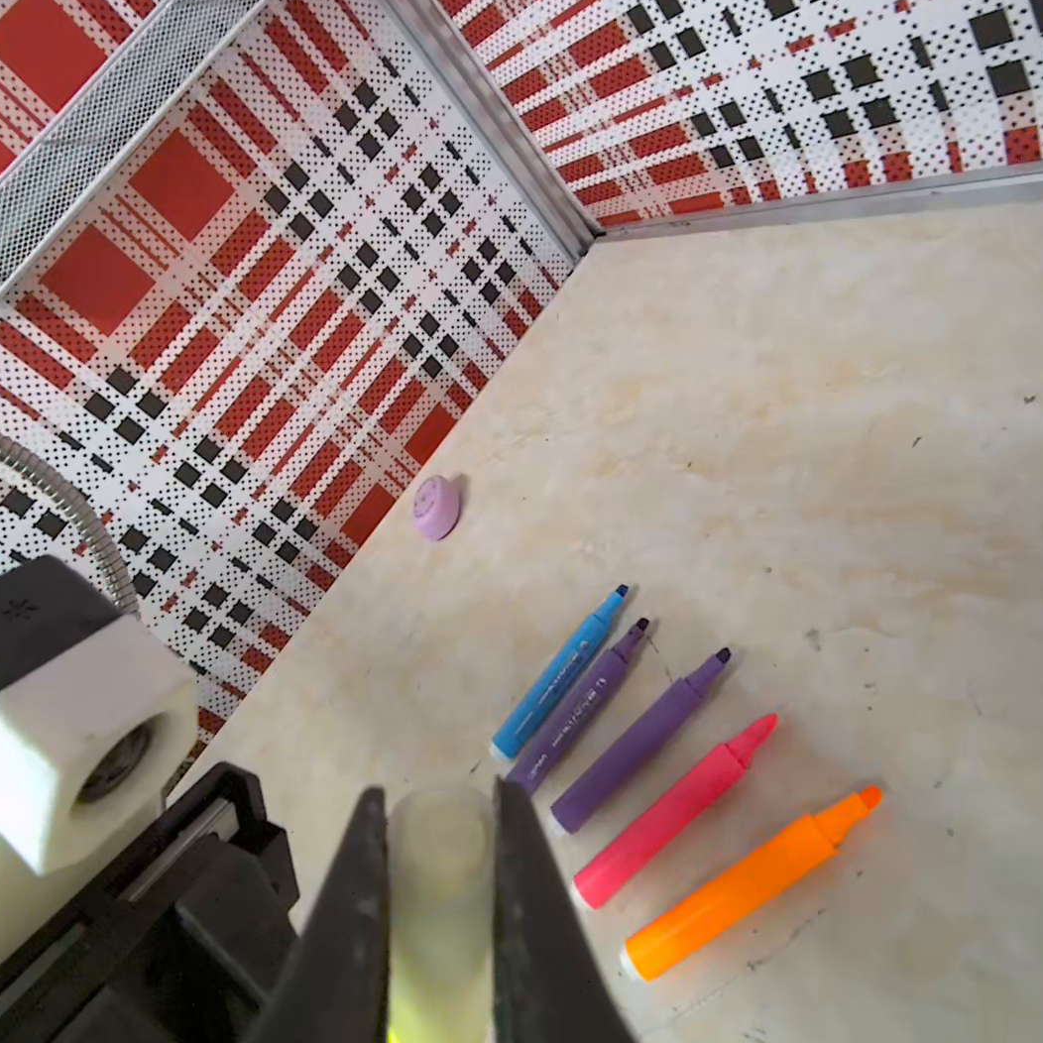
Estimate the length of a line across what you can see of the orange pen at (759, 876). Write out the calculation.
Physical size ≈ 12.3 cm
Opposite edges: (627, 970), (880, 792)
Apparent size = sqrt((880 - 627)^2 + (970 - 792)^2) = 309 px
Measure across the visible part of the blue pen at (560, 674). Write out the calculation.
Physical size ≈ 12.2 cm
Opposite edges: (496, 758), (627, 588)
Apparent size = sqrt((627 - 496)^2 + (758 - 588)^2) = 215 px
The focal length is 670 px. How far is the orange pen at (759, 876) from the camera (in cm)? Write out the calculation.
Distance = focal length * physical size / apparent size = 670 * 12.3 / 309 = 26.7 cm
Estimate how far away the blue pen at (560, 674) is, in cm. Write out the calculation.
Distance = focal length * physical size / apparent size = 670 * 12.2 / 215 = 38.0 cm
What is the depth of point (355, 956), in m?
0.065
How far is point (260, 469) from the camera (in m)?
0.707
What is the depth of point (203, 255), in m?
0.645
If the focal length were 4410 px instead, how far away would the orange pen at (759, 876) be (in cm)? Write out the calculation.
Distance = focal length * physical size / apparent size = 4410 * 12.3 / 309 = 175.5 cm
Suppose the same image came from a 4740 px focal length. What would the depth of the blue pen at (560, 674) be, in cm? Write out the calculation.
Distance = focal length * physical size / apparent size = 4740 * 12.2 / 215 = 269.0 cm
